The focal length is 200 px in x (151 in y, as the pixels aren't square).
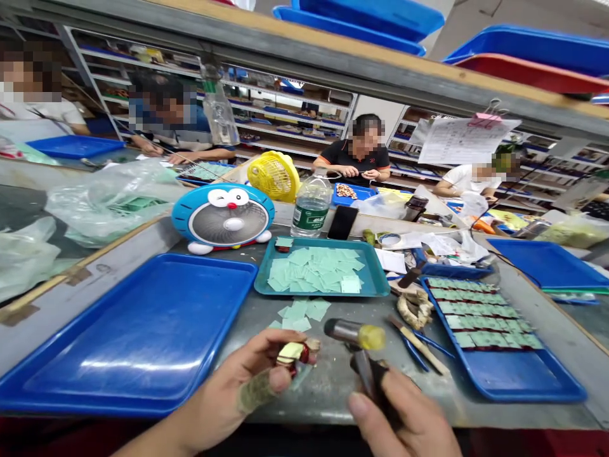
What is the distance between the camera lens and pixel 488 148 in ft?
1.031

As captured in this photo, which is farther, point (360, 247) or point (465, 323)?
point (360, 247)

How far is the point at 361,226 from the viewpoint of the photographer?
0.716m

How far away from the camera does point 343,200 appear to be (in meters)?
1.044

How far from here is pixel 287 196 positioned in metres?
0.840

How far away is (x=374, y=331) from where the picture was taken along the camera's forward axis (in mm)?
176

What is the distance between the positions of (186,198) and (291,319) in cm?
41.8

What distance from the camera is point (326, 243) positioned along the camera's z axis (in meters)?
0.679

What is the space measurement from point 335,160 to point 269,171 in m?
0.682

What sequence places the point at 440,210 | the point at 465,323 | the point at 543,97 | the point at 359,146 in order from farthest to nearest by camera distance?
the point at 359,146 → the point at 440,210 → the point at 465,323 → the point at 543,97

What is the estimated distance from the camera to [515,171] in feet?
7.016

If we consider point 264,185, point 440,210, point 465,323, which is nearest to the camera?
point 465,323

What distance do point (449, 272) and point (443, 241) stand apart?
151 millimetres

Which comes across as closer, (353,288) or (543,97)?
(543,97)

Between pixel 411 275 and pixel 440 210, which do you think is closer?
pixel 411 275

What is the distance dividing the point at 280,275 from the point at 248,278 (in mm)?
79

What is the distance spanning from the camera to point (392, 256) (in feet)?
2.136

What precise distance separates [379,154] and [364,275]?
1.093m

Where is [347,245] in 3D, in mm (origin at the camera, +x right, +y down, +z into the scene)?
(151, 75, 681)

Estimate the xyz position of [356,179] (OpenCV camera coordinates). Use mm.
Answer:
(376, -459, 1378)

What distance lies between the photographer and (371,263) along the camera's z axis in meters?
0.600

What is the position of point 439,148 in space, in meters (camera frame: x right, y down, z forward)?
(0.243, -0.191, 0.330)

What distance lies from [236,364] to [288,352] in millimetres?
60
